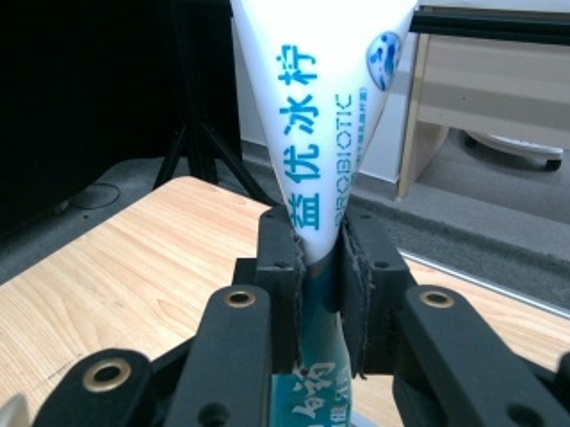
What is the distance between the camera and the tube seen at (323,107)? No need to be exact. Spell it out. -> Eight centimetres.
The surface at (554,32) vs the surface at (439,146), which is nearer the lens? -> The surface at (554,32).
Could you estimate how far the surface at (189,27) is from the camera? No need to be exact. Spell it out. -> One hundred twenty-two centimetres.
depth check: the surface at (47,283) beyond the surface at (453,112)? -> Nope.
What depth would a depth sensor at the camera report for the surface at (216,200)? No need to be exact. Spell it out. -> Fifty-one centimetres.
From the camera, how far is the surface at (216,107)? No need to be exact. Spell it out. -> One hundred fifty-seven centimetres.
